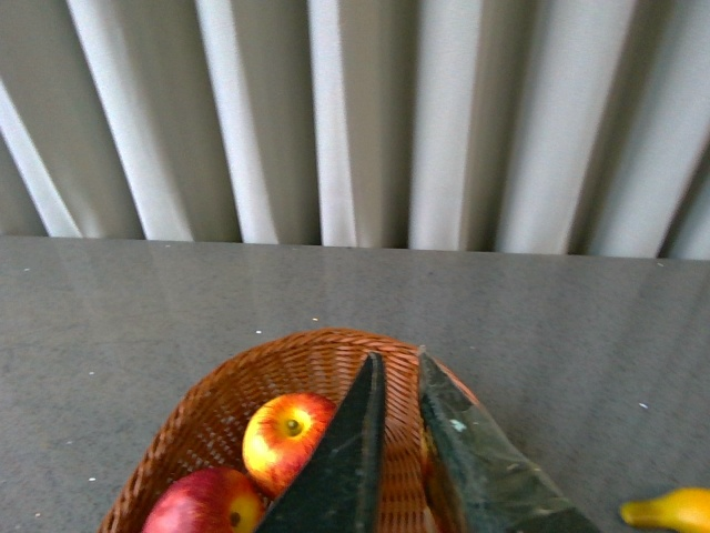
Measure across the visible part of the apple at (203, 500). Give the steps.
Physical span ≈ 6.1 cm
Opposite edges: (159, 500), (261, 500)
Span in the image = 261 - 159 = 102 px
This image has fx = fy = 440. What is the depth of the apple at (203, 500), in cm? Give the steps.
Distance = focal length * physical span / span in the image = 440 * 6.1 / 102 = 26.3 cm
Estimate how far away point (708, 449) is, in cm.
36.5
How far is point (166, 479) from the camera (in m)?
0.30
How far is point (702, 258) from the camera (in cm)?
60.1
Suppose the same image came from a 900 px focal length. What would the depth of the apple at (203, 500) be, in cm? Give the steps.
Distance = focal length * physical span / span in the image = 900 * 6.1 / 102 = 53.8 cm
